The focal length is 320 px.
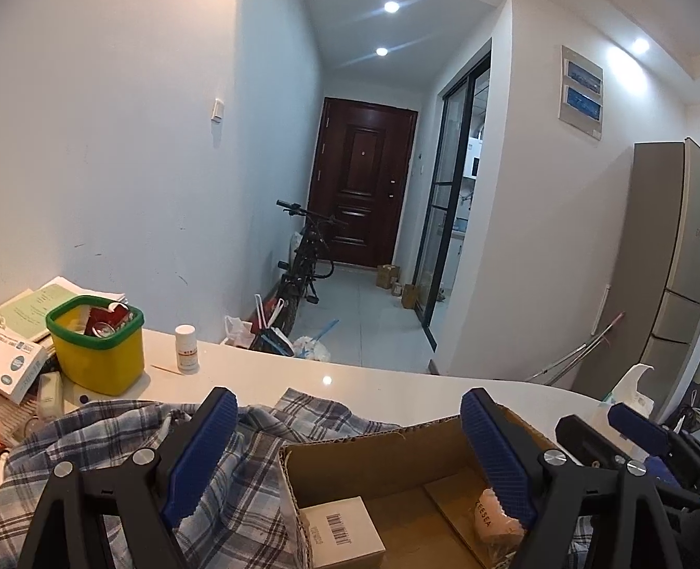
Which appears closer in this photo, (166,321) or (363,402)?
(363,402)

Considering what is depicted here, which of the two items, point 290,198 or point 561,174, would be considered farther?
point 290,198

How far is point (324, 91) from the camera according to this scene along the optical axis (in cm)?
355.2

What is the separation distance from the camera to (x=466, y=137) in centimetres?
220.0

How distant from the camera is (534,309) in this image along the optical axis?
1529mm

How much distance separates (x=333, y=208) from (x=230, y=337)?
2.77 metres

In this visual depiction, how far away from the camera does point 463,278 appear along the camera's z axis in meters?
1.66

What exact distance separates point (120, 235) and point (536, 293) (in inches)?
71.32

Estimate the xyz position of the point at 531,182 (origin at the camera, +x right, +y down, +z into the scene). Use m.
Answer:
(0.900, -0.521, 1.349)

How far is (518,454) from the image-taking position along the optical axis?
7.3 cm

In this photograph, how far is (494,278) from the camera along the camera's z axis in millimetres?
1491

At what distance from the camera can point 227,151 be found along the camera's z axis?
1293 millimetres

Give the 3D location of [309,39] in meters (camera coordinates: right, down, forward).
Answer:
(-0.340, -2.134, 2.152)

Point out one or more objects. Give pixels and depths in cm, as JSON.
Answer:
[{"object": "white counter", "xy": [401, 383], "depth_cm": 45.9}, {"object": "small white bottle", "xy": [187, 349], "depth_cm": 39.1}, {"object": "plaid shirt", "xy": [107, 438], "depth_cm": 21.2}, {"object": "barcode", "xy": [342, 537], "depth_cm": 16.1}, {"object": "box", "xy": [375, 451], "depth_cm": 21.2}]

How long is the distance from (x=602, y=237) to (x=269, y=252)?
2341 millimetres

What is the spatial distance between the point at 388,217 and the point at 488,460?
13.417 feet

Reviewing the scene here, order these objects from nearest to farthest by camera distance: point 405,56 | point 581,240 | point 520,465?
point 520,465 → point 581,240 → point 405,56

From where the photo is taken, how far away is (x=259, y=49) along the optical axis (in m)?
1.26
